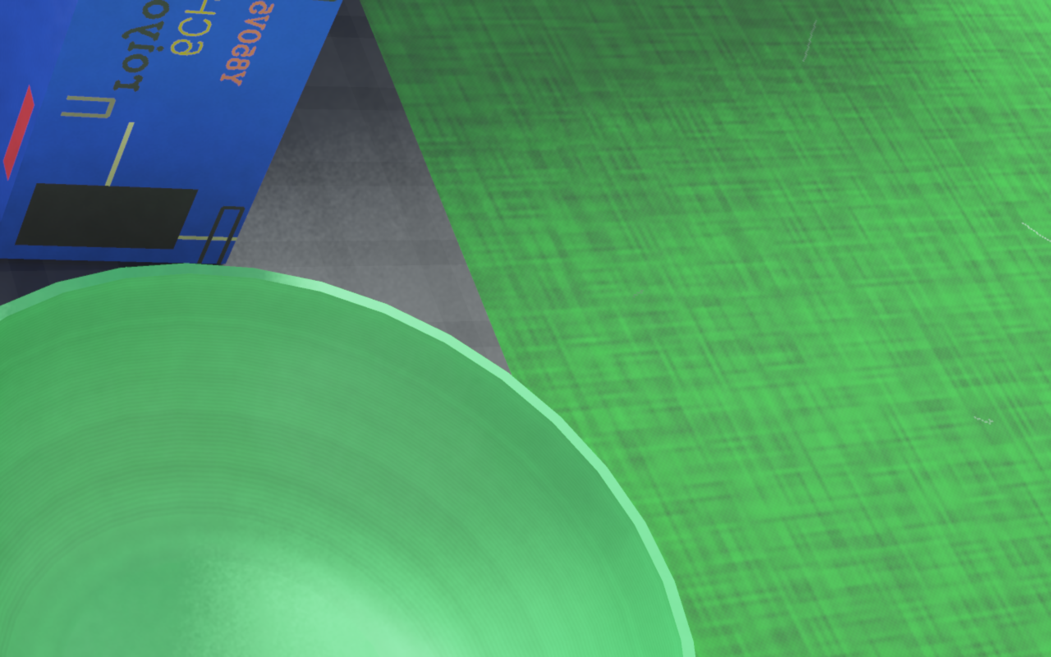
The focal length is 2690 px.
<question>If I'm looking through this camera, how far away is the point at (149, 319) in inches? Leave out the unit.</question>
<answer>23.7</answer>
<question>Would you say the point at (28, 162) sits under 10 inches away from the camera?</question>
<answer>no</answer>
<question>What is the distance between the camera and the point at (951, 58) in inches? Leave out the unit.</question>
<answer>33.2</answer>
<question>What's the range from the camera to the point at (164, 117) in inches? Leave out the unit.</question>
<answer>24.4</answer>
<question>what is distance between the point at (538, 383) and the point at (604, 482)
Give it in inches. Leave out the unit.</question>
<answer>3.2</answer>
